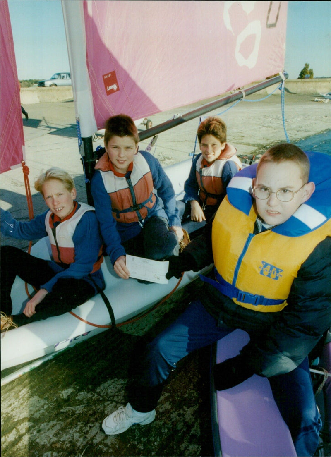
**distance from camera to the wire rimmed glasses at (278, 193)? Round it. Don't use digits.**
one hundred twenty-one centimetres

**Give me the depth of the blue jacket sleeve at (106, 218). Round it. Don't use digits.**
one hundred sixty-four centimetres

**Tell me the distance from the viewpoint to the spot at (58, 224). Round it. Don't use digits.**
one hundred sixty-three centimetres

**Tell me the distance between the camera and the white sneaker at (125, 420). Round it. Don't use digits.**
one hundred forty centimetres

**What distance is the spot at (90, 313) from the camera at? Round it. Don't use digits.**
one hundred fifty-eight centimetres

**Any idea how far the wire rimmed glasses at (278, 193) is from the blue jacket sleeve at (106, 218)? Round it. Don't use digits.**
seventy-seven centimetres

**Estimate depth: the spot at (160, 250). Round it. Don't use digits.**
one hundred sixty-seven centimetres

